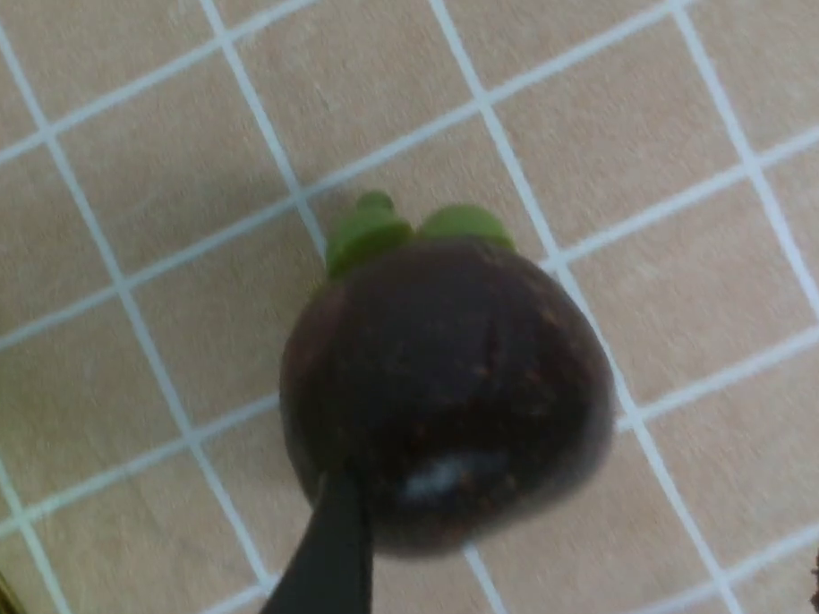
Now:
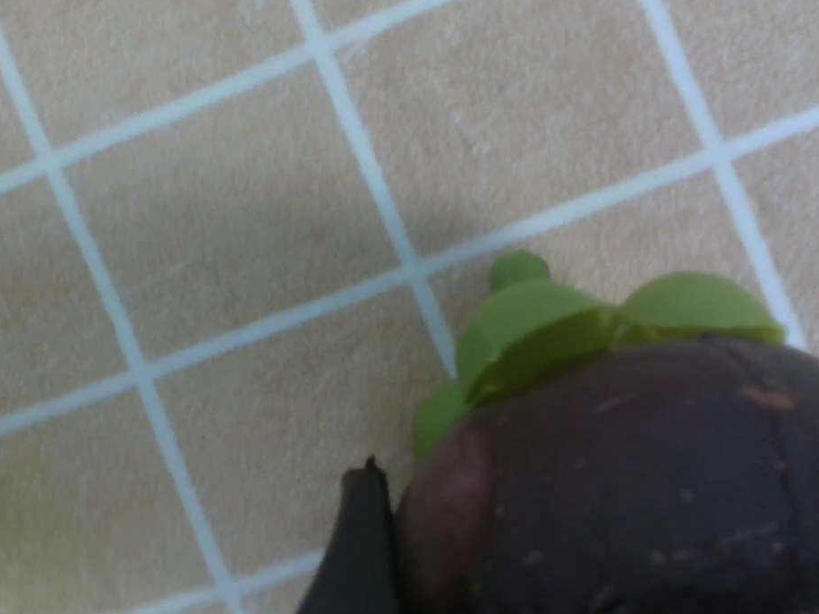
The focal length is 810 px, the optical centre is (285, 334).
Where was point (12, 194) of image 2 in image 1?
[29, 154]
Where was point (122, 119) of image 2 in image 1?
[103, 98]
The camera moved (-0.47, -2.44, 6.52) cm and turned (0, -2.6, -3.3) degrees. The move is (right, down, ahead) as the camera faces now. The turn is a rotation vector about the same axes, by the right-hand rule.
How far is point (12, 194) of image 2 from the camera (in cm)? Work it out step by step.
Same point in image 1: (29, 154)
Lens distortion: small
Corrected for the turn = (29, 154) rotated by (0, 2.6, 3.3) degrees = (79, 143)
Disparity in x = 79 - 12 = 67 px
Pixels from centre = 79 - 285 = -206 px
Depth = (focal length · move right - pixels from centre · move ahead) / disparity = (810 · (-0.47) - (-206) · 6.52) / 67 = (-380.7 - (-1343.12)) / 67 = 962.42 / 67 = 14.4 cm
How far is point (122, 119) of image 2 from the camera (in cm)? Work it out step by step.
Same point in image 1: (103, 98)
Lens distortion: small
Corrected for the turn = (103, 98) rotated by (0, 2.6, 3.3) degrees = (155, 91)
Disparity in x = 155 - 122 = 33 px
Pixels from centre = 155 - 285 = -130 px
Depth = (focal length · move right - pixels from centre · move ahead) / disparity = (810 · (-0.47) - (-130) · 6.52) / 33 = (-380.7 - (-847.6)) / 33 = 466.9 / 33 = 14.1 cm
